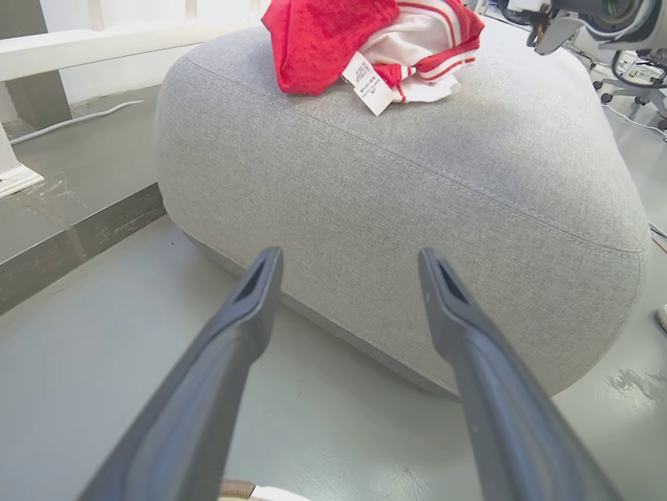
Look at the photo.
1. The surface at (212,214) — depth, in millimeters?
Roughly 395 mm
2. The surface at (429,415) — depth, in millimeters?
Roughly 467 mm
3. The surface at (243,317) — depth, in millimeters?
Roughly 82 mm
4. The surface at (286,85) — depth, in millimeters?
Roughly 298 mm
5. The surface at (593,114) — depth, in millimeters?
Roughly 428 mm
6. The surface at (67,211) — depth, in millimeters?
Roughly 482 mm
